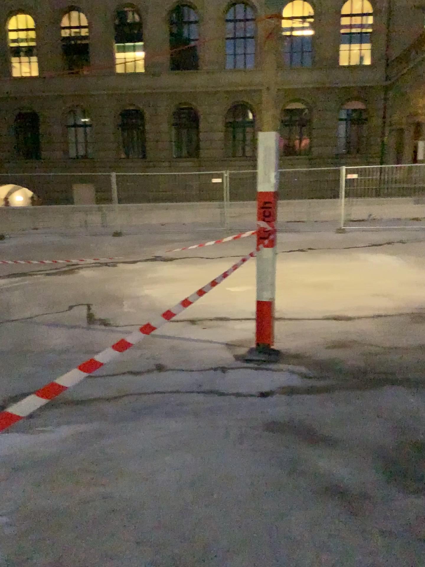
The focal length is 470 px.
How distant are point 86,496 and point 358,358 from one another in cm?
266

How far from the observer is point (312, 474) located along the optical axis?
2.57m

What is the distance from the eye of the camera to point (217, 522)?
2232mm

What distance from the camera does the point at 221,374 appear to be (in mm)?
3998

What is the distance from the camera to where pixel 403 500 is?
2328mm

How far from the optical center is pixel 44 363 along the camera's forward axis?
436 centimetres

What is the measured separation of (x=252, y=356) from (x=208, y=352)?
0.43 metres

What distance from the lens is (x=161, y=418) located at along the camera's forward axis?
10.7ft

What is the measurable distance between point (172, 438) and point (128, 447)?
28cm

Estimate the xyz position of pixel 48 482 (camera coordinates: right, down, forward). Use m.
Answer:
(-0.90, 1.14, 2.61)

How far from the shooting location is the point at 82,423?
10.6 feet

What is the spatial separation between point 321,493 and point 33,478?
1587 mm

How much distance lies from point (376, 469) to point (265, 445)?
0.65 metres

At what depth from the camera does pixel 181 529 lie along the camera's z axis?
86.7 inches

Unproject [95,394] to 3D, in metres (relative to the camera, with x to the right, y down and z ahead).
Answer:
(-0.90, 0.91, 3.64)

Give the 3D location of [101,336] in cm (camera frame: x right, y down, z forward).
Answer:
(-114, 62, 490)

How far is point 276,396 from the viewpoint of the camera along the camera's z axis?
3543 millimetres
